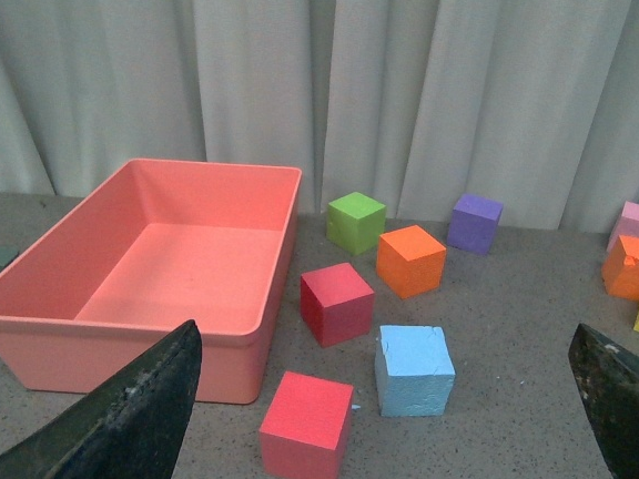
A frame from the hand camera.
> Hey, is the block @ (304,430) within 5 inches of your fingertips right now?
no
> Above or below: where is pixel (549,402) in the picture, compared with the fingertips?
below
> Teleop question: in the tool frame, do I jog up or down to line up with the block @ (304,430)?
down
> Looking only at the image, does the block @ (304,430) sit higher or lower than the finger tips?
lower
